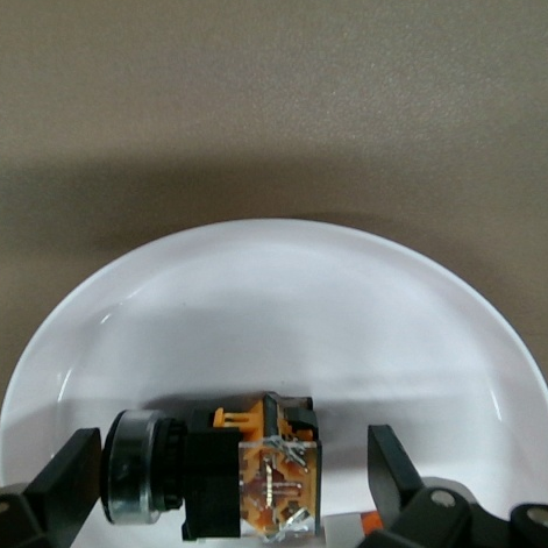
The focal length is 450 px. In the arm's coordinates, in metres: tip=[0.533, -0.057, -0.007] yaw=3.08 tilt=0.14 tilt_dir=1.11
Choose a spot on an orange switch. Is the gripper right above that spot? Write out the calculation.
Orange switch: pixel (221, 478)
Going straight down, the gripper lands at: (234, 434)
Error right in the picture: about -0.001 m
Error up in the picture: about 0.003 m
Picture right, in the arm's axes = (cos(yaw), sin(yaw)) = (cos(3.08), sin(3.08)) = (-0.998, 0.062)
Picture up, in the arm's axes = (-sin(yaw), cos(yaw)) = (-0.062, -0.998)
Move = error right * picture right + error up * picture up = -0.001 * (-0.998, 0.062) + 0.003 * (-0.062, -0.998) = (0.001, -0.003) m
Target = tip + move = (0.533, -0.057) + (0.001, -0.003) = (0.534, -0.060) m
Length of the move = sqrt(0.001^2 + (-0.003)^2) = 0.003 m
Lined up (within 0.02 m)? 0.003 < 0.02, so yes
